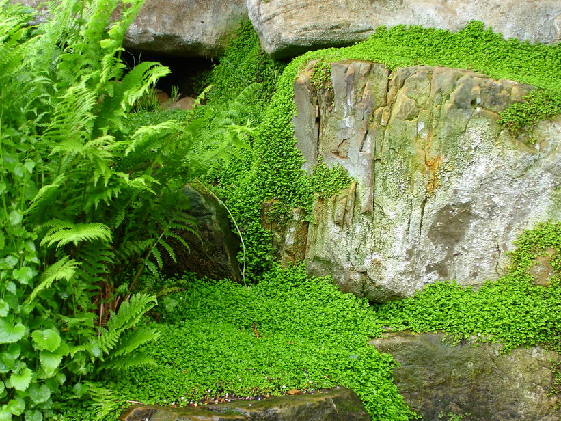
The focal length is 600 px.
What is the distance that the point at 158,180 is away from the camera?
4270mm

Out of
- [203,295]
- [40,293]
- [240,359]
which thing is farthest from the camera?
[203,295]

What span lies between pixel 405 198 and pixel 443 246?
0.52 metres

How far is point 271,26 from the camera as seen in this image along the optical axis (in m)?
6.39

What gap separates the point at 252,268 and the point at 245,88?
7.41ft

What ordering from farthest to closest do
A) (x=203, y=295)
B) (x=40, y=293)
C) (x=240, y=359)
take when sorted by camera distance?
(x=203, y=295) → (x=240, y=359) → (x=40, y=293)

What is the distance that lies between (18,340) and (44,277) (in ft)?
1.28

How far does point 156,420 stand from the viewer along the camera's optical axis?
364cm

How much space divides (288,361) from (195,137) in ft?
5.76

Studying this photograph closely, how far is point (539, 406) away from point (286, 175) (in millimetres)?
2807

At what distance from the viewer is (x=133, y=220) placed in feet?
14.2

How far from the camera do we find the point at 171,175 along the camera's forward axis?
169 inches

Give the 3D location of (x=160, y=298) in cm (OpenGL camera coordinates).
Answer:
(-97, -71, -485)

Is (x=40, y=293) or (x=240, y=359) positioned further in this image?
(x=240, y=359)

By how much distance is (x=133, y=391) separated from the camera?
3.87 m

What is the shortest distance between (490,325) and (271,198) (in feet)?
7.07

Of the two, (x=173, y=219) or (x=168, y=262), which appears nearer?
(x=173, y=219)

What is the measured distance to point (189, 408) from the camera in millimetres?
3804

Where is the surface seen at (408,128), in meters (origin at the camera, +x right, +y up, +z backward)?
(1.10, 0.70, -5.16)

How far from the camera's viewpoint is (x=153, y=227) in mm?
4422

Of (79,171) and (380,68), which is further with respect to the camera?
(380,68)

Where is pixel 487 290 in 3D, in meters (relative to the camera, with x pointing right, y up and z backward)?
(1.70, -0.66, -4.93)

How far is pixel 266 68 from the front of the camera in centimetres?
699
